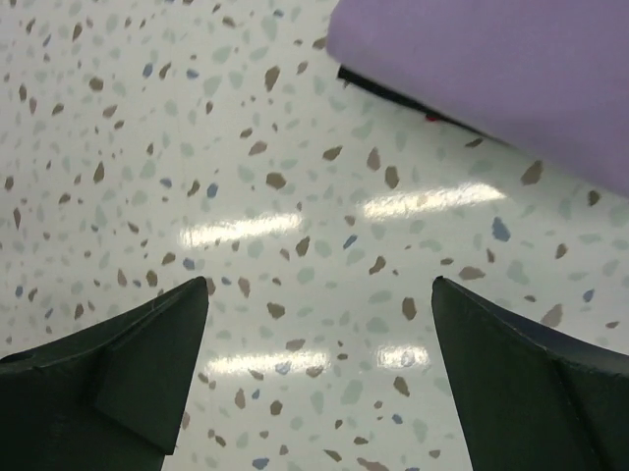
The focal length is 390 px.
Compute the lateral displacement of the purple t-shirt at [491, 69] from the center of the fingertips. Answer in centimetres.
10.4 to the right

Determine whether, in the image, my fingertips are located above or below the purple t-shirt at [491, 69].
below

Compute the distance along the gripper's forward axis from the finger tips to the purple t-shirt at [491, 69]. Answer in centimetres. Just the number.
14.9

